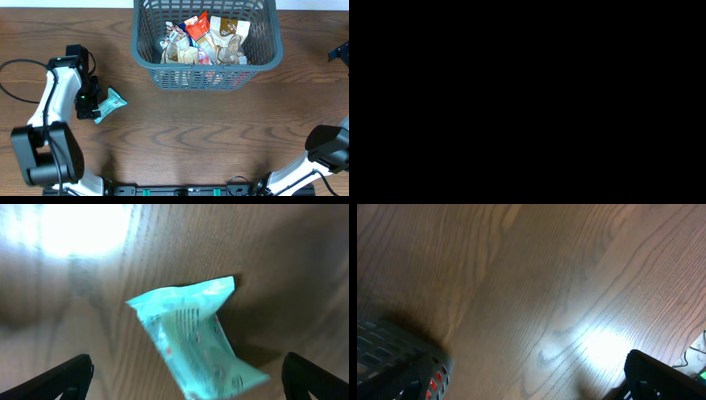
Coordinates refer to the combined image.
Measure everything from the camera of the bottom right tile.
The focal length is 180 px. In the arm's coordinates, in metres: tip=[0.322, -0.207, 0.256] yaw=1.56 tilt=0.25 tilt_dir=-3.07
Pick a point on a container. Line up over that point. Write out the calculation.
Container: at (394, 353)
Spot straight below the gripper: (533, 294)
Error right in the image ≈ -0.254 m
Error up in the image ≈ -0.104 m
Image right, in the arm's axes = (cos(yaw), sin(yaw)) = (cos(1.56), sin(1.56)) = (0.011, 1.000)
Image up, in the arm's axes = (-sin(yaw), cos(yaw)) = (-1.000, 0.011)
Move = error right × image right + error up × image up = -0.254 × (0.011, 1.000) + (-0.104) × (-1.000, 0.011) = (0.101, -0.255) m
Goal = tip + move = (0.322, -0.207) + (0.101, -0.255) = (0.423, -0.462) m
Distance to move = √(0.101² + (-0.255)²) = 0.274 m
Lined up before the move (within 0.02 m)? 0.274 ≥ 0.02, so no
